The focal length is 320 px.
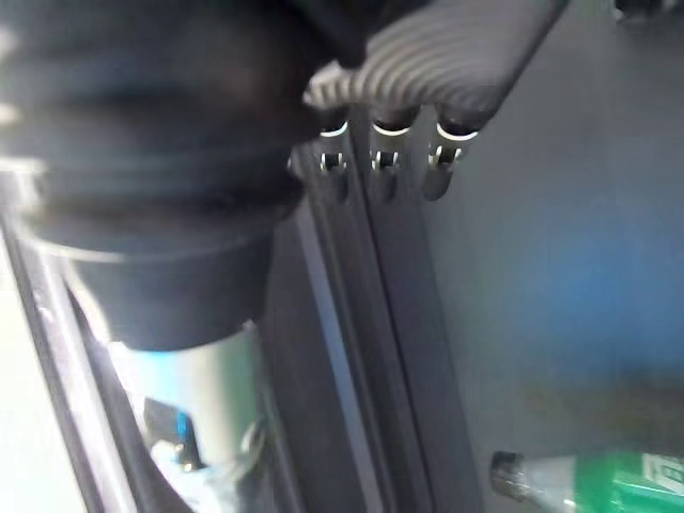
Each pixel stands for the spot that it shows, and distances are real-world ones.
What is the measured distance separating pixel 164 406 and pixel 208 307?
0.03 meters

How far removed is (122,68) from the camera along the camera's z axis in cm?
4.1

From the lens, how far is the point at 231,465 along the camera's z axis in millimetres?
83

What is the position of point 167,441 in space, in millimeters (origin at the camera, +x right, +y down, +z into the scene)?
(-41, 42, 78)

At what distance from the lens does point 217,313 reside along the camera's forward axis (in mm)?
66

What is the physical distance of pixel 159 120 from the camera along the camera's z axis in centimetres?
4.5

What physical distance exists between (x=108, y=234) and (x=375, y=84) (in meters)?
0.07

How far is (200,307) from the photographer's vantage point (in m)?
0.06

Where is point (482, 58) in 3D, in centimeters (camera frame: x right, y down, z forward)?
(3.3, -4.7, 7.2)

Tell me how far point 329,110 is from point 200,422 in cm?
8.9

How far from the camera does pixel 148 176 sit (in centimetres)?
4.9

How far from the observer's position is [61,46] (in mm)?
38

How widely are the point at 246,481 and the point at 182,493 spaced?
0.71 inches

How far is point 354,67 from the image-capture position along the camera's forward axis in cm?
5.9

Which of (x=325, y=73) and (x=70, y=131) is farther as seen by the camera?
(x=325, y=73)

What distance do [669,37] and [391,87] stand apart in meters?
0.25

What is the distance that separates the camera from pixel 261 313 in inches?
2.97

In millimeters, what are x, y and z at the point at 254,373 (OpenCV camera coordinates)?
(-20, 27, 81)

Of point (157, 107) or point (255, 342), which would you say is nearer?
point (157, 107)

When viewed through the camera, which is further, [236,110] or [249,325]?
[249,325]
